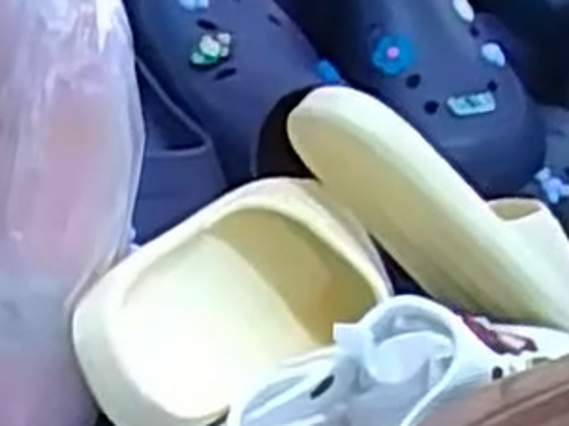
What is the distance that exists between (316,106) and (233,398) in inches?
6.56

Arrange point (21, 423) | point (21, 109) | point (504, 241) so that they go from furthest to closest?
point (504, 241) → point (21, 423) → point (21, 109)

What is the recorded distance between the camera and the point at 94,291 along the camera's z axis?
0.55 m

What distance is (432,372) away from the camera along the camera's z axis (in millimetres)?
584

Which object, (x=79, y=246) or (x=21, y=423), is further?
(x=21, y=423)

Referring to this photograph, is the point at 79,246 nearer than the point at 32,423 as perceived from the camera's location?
Yes

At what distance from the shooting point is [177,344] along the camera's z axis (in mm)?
564

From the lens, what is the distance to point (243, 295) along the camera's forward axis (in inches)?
24.45

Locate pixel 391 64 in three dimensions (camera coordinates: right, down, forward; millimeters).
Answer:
(68, -94, 795)

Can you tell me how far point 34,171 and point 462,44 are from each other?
38.3 centimetres

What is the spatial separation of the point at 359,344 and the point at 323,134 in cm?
12.3

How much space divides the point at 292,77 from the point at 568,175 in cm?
25.0

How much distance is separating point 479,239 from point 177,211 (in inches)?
6.48

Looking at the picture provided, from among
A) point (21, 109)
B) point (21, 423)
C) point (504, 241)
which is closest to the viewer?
point (21, 109)

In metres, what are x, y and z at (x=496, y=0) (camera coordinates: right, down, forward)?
(0.171, -0.171, 1.008)

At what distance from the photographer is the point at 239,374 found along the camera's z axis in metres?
0.58

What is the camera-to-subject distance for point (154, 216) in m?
0.64

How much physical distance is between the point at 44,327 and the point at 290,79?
237 millimetres

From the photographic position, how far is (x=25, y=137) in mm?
511

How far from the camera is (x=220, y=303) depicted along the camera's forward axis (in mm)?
603

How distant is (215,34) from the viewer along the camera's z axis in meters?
0.76

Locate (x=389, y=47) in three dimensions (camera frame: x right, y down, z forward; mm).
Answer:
(66, -104, 790)

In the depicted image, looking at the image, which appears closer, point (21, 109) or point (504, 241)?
point (21, 109)
